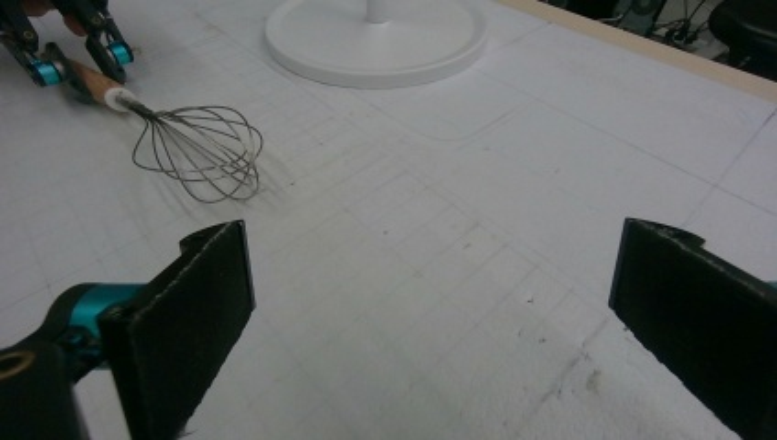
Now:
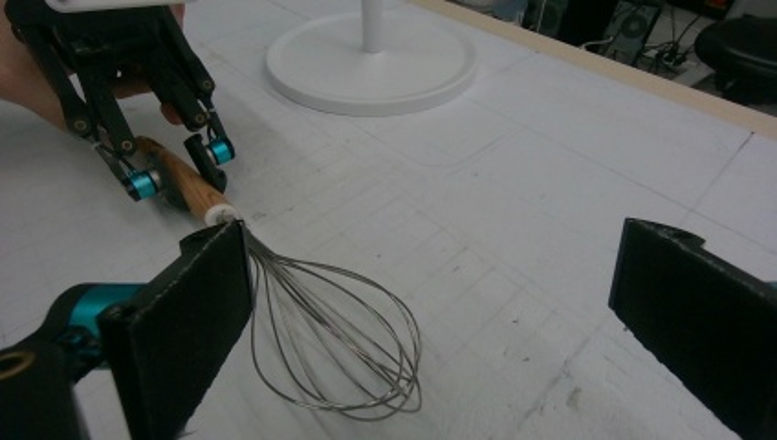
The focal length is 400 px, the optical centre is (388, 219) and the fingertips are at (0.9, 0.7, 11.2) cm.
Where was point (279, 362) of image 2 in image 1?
[277, 344]
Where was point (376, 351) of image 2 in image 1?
[384, 331]
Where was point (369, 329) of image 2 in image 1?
[375, 308]
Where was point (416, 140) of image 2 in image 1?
[424, 113]
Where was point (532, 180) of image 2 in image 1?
[546, 155]
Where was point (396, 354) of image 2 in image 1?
[405, 334]
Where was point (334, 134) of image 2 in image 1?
[337, 107]
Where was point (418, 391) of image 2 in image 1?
[429, 372]
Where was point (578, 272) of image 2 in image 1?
[595, 250]
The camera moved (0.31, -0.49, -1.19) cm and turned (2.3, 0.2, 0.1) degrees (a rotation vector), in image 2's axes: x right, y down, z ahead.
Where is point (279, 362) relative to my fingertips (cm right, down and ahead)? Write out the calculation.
In image 1: (277, 344)
Lens distortion: small
With the camera's turn undone = (277, 344) rotated by (-2.3, -0.2, -0.1) degrees = (274, 362)
Shift in x = 274 - 279 = -5 px, too small to triangulate
Estimated depth ≈ 18.3 cm
Right of the camera = (x - centre x) * depth / focal length = (279 - 388) * 18.3 / 400 = -5.0 cm
Down from the camera = (y - centre y) * depth / focal length = (362 - 219) * 18.3 / 400 = 6.5 cm
Offset = (right, down, depth) - fingertips = (-5.0, 6.5, 18.3) - (0.9, 0.7, 11.2) = (-5.9, 5.8, 7.1) cm
Between the fingers? no
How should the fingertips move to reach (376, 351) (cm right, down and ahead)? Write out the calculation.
In image 1: (384, 331)
Lens distortion: small
With the camera's turn undone = (384, 331) rotated by (-2.3, -0.2, -0.1) degrees = (383, 349)
Shift in x = 383 - 376 = 7 px, too small to triangulate
Estimated depth ≈ 18.7 cm
Right of the camera = (x - centre x) * depth / focal length = (376 - 388) * 18.7 / 400 = -0.6 cm
Down from the camera = (y - centre y) * depth / focal length = (351 - 219) * 18.7 / 400 = 6.2 cm
Offset = (right, down, depth) - fingertips = (-0.6, 6.2, 18.7) - (0.9, 0.7, 11.2) = (-1.5, 5.5, 7.5) cm
Between the fingers? no
